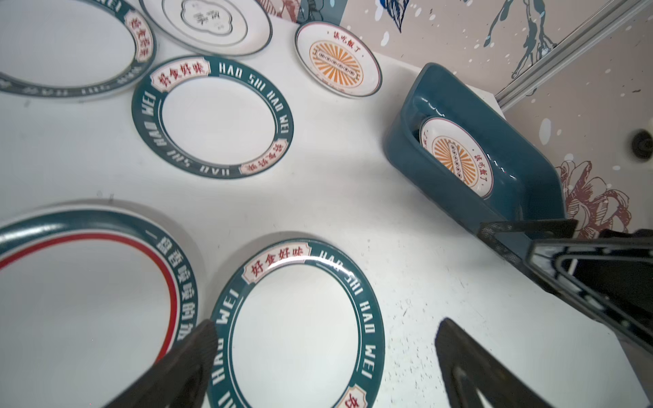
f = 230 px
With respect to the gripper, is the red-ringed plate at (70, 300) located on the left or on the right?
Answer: Looks like left.
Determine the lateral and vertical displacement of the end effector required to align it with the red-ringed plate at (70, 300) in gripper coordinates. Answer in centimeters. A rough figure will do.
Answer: Move the gripper 20 centimeters left and 6 centimeters down.
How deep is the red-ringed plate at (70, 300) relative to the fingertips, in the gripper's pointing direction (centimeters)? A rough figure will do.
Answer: About 7 centimeters.
